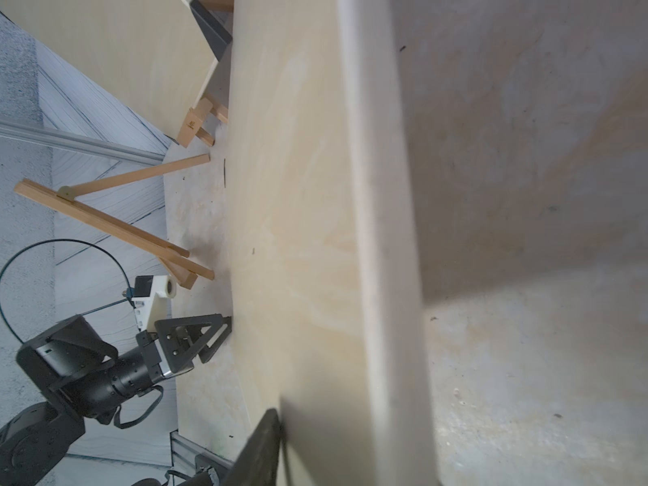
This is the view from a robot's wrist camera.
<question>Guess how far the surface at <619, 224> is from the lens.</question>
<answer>roughly 0.130 m</answer>
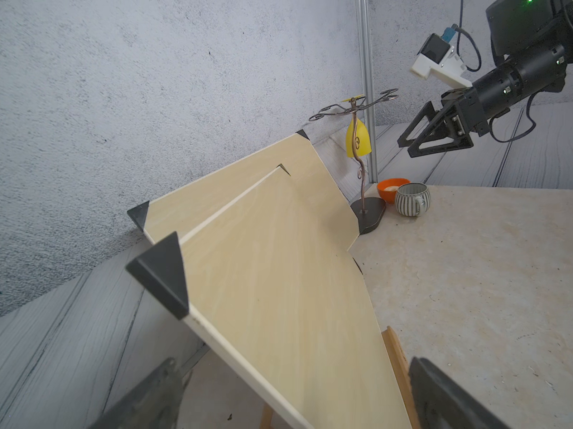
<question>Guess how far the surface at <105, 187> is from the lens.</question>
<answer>roughly 0.376 m</answer>
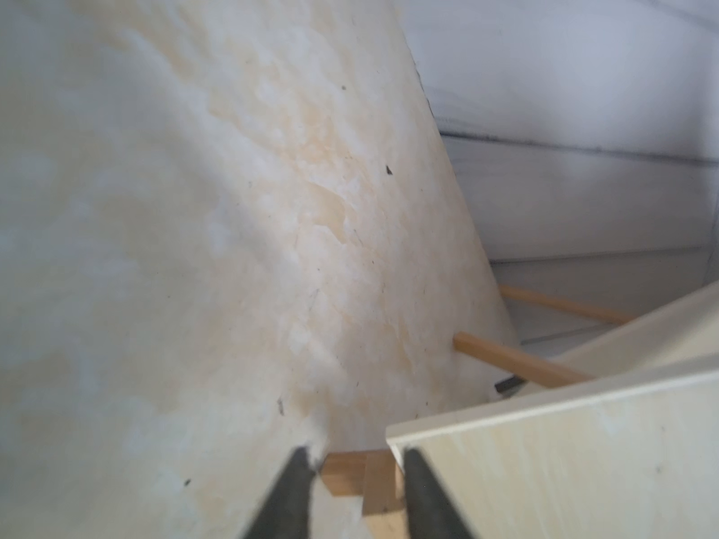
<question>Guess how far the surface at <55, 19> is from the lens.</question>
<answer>roughly 0.098 m</answer>
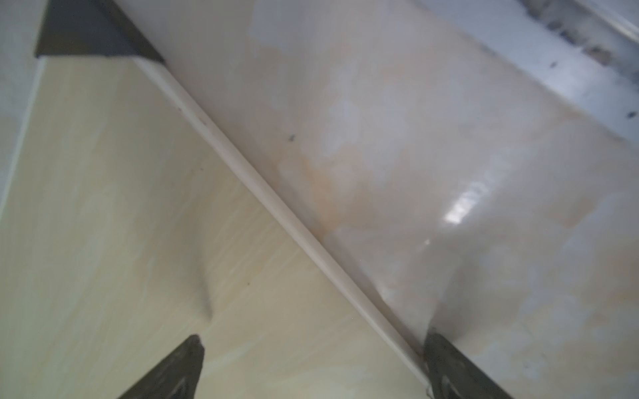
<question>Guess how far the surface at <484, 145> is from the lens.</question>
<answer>roughly 0.066 m</answer>
